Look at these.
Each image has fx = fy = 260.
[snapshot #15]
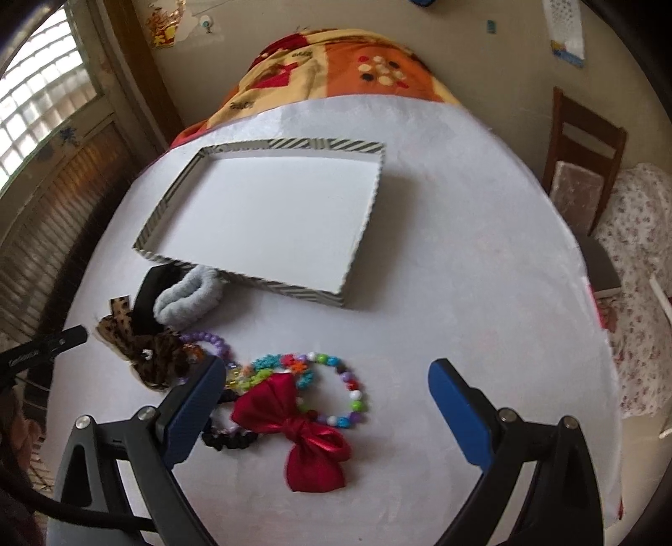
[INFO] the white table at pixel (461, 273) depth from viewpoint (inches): 9.7
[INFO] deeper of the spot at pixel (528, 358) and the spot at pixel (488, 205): spot at pixel (488, 205)
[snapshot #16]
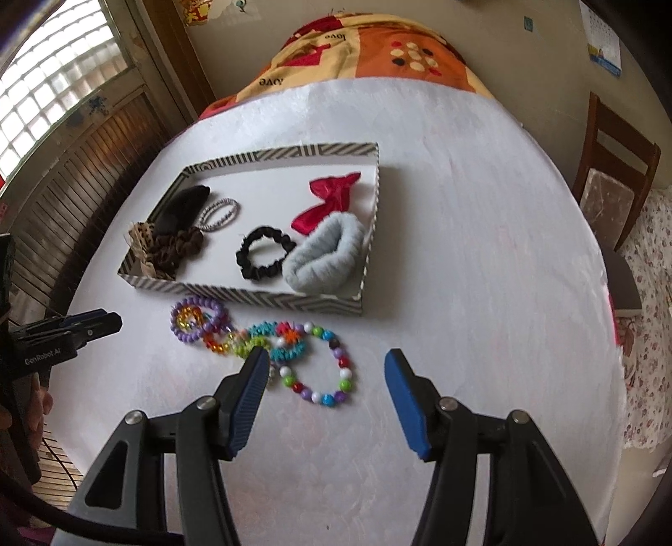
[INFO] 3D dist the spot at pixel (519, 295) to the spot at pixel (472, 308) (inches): 2.3
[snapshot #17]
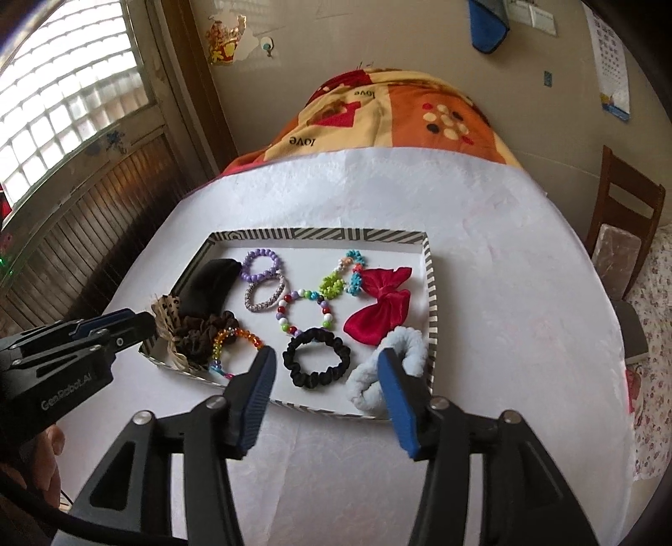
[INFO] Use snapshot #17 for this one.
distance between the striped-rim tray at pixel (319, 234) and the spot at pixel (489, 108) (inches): 24.7
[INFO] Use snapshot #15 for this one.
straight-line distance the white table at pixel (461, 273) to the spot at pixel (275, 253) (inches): 8.3
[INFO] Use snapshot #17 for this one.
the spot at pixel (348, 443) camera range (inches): 7.7
